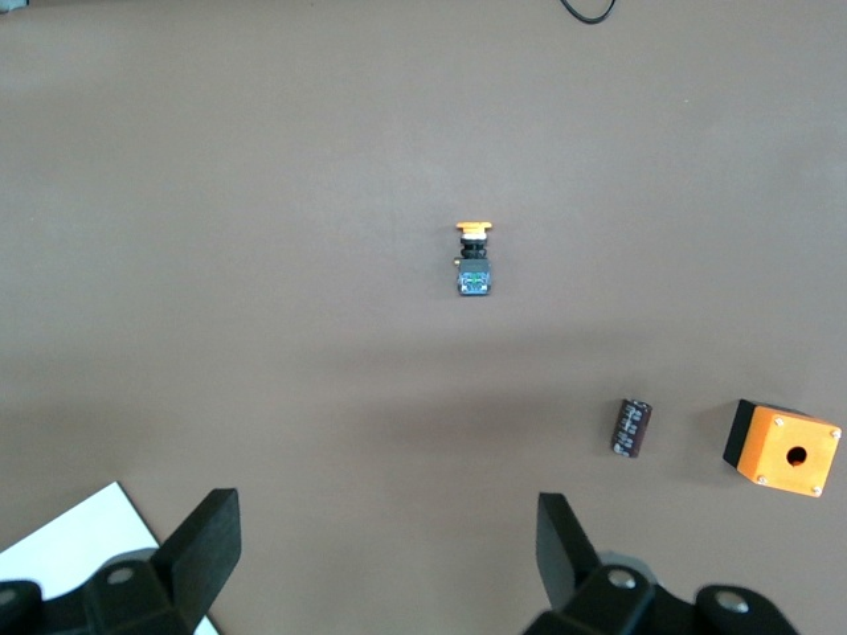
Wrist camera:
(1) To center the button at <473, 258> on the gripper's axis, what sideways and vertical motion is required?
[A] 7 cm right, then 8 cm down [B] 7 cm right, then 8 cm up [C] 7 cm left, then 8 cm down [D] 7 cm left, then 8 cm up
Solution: B
